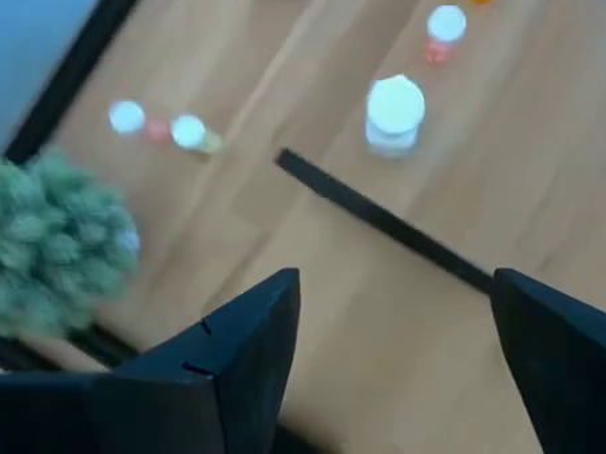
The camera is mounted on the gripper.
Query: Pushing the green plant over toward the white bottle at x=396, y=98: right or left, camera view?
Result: right
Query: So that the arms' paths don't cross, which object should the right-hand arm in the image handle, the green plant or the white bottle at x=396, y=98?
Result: the white bottle
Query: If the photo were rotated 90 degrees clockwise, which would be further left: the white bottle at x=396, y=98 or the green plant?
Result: the green plant
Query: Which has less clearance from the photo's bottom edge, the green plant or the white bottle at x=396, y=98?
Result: the green plant
